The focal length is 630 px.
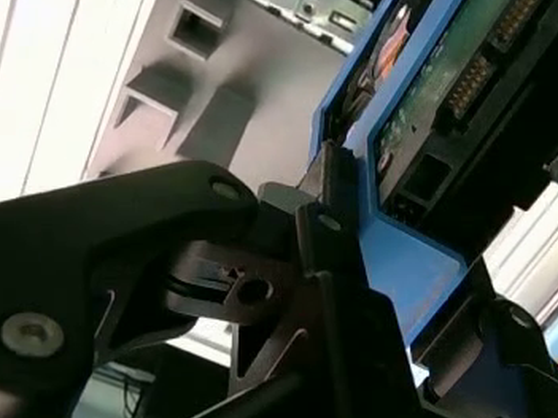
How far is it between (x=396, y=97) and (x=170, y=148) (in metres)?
0.346

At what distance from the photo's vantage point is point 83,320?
77 mm

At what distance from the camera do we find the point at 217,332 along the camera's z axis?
22.79 inches

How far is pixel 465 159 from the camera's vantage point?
0.131 meters

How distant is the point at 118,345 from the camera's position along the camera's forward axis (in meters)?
0.101

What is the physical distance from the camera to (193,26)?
42.5cm

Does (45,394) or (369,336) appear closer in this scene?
(45,394)

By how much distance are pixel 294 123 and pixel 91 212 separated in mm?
381

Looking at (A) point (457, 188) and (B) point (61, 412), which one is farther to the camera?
(A) point (457, 188)

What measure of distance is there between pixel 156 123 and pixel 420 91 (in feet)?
1.157

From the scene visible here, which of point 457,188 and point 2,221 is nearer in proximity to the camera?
point 2,221

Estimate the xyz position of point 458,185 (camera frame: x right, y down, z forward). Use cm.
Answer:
(3.9, -0.5, 13.3)

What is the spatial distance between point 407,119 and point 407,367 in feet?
0.252

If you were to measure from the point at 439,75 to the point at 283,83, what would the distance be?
32.4cm

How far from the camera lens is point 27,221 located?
8.8cm

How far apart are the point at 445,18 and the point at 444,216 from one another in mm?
47

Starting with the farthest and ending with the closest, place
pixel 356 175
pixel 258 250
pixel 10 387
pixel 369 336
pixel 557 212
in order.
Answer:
1. pixel 557 212
2. pixel 356 175
3. pixel 258 250
4. pixel 369 336
5. pixel 10 387

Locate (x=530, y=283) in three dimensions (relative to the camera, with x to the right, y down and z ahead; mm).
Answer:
(215, 64, 518)

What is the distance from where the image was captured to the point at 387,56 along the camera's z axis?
0.655 ft

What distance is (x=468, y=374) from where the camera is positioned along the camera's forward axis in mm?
121

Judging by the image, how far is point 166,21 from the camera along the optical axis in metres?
0.447

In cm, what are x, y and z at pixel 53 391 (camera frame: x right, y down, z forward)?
(-2.4, 2.0, 6.8)

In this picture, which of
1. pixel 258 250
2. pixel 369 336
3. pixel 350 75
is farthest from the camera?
pixel 350 75
